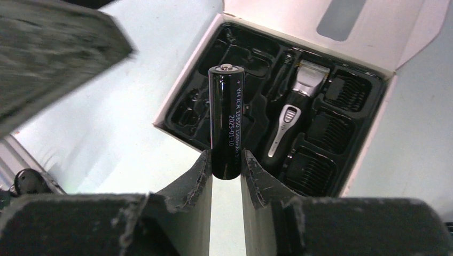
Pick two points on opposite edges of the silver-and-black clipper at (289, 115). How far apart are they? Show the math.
Physical span ~ 3.2 cm
Edges: (280, 112), (302, 121)
Span in pixels = sqrt((302 - 280)**2 + (121 - 112)**2) = 24 px
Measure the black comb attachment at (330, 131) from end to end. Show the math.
Physical span ~ 5.1 cm
Edges: (311, 123), (349, 140)
Span in pixels = sqrt((349 - 311)**2 + (140 - 123)**2) = 42 px
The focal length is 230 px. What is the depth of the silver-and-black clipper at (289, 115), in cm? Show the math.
Distance from the camera = focal length * physical span / span in pixels = 230 * 3.2 / 24 = 30.7 cm
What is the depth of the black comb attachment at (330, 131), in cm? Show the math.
Distance from the camera = focal length * physical span / span in pixels = 230 * 5.1 / 42 = 27.9 cm
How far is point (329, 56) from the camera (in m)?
0.32
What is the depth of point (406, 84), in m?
0.34
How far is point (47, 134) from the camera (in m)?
0.44
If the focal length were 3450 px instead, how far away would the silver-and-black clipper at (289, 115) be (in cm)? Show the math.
Distance from the camera = focal length * physical span / span in pixels = 3450 * 3.2 / 24 = 460.0 cm
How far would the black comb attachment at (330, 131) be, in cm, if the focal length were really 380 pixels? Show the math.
Distance from the camera = focal length * physical span / span in pixels = 380 * 5.1 / 42 = 46.1 cm
